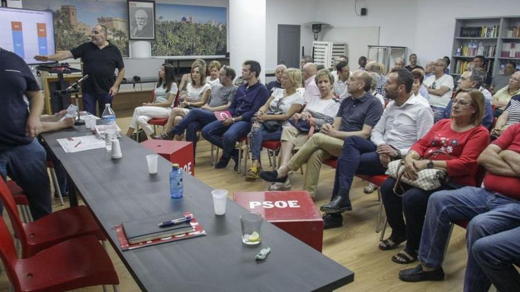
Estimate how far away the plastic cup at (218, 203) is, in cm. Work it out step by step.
Edge pixels: (219, 189), (219, 215)
Actual span ≈ 11.6 cm
Apparent span = 215 − 189 = 26 px
Focal length ≈ 410 px
Depth = focal length × actual span ÷ apparent span = 410 × 11.6 ÷ 26 = 182.9 cm
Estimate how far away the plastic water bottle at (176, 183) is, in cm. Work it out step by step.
Edge pixels: (175, 163), (176, 198)
Actual span ≈ 16.9 cm
Apparent span = √((176 − 175)² + (198 − 163)²) = 35 px
Depth = focal length × actual span ÷ apparent span = 410 × 16.9 ÷ 35 = 198.0 cm
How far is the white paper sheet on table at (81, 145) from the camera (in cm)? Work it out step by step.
Edge pixels: (60, 146), (104, 140)
Actual span ≈ 31.4 cm
Apparent span = √((104 − 60)² + (146 − 140)²) = 44 px
Depth = focal length × actual span ÷ apparent span = 410 × 31.4 ÷ 44 = 292.6 cm
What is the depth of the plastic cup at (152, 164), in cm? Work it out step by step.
Edge pixels: (152, 153), (152, 174)
Actual span ≈ 11.4 cm
Apparent span = 174 − 153 = 21 px
Depth = focal length × actual span ÷ apparent span = 410 × 11.4 ÷ 21 = 222.6 cm
